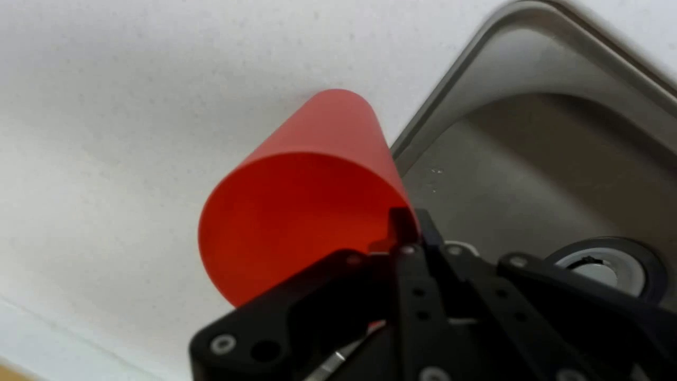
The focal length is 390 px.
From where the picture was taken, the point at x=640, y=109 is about 28.3 cm away.
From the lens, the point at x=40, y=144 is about 34.2 cm away.
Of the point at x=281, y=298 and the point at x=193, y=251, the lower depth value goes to the point at x=281, y=298.
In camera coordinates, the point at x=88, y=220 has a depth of 37.4 cm.
